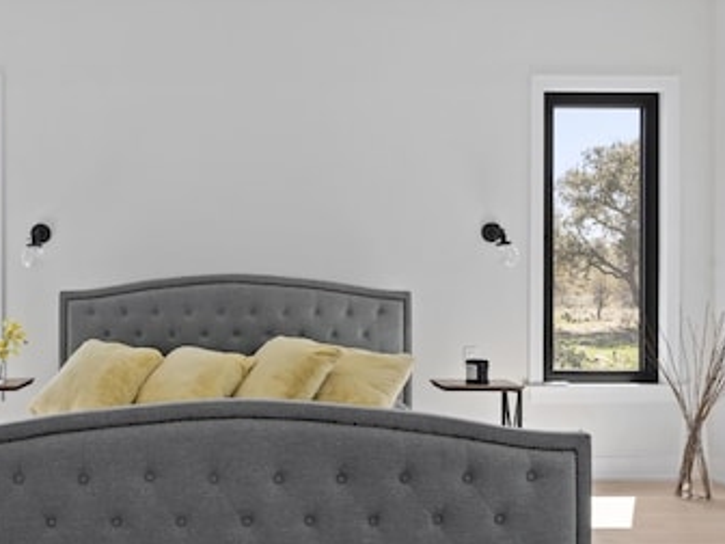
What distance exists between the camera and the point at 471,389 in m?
5.42

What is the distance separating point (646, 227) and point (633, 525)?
6.72 ft

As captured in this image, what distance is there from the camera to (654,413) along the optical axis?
614cm

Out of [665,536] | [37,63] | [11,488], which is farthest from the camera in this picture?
[37,63]

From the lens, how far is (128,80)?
5.81 metres

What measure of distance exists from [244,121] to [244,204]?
0.47 m

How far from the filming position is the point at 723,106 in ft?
20.2

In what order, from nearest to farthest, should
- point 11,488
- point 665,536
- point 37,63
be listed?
point 11,488 → point 665,536 → point 37,63

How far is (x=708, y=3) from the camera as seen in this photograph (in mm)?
6248

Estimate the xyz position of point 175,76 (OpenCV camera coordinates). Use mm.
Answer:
(-1065, -1114, 5835)

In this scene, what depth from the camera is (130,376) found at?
15.5 feet

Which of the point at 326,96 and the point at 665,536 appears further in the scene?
the point at 326,96

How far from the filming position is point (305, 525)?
2.75 metres

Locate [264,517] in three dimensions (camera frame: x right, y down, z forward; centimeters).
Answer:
(-26, 66, 273)

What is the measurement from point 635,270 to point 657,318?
304 mm

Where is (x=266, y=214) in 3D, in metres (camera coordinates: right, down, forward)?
(-0.55, -0.32, 5.85)

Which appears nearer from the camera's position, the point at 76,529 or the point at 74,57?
the point at 76,529

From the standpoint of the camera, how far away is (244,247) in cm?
582

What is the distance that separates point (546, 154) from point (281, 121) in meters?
1.56

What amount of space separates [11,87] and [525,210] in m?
3.02

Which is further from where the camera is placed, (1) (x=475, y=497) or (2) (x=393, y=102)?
(2) (x=393, y=102)

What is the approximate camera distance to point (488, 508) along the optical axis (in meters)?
2.81

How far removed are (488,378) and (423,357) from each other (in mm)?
391
